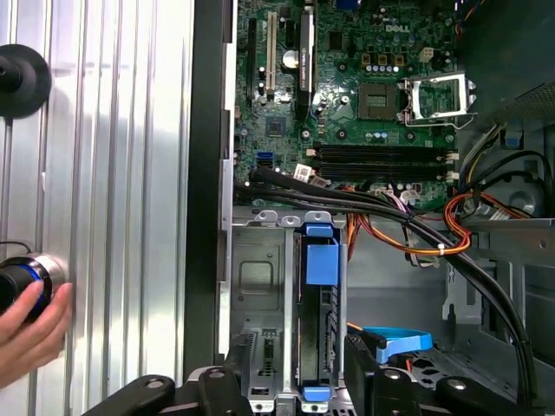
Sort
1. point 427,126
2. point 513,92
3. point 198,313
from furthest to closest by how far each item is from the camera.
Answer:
point 427,126
point 513,92
point 198,313

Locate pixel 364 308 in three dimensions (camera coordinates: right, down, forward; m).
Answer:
(0.096, 0.107, 0.378)

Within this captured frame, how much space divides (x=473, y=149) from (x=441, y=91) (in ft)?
0.239

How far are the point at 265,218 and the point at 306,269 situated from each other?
4.3 cm

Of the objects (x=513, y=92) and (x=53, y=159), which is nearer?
(x=513, y=92)

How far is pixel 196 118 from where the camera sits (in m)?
0.210

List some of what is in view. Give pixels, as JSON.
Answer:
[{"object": "blue flat cable", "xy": [395, 337]}]

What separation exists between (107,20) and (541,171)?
20.58 inches

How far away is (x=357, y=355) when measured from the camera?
0.398ft

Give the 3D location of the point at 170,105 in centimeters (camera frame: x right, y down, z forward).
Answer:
(-12.1, -12.1, 38.6)

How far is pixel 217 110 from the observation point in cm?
21.1

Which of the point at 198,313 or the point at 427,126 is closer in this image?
the point at 198,313

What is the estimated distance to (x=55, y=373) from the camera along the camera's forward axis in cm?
37.5

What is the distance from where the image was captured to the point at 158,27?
1.284 feet

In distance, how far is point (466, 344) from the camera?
0.347 meters

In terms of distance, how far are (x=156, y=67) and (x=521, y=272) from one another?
0.412m

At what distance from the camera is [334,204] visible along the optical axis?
29.9 cm

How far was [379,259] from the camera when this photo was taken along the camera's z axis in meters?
0.382
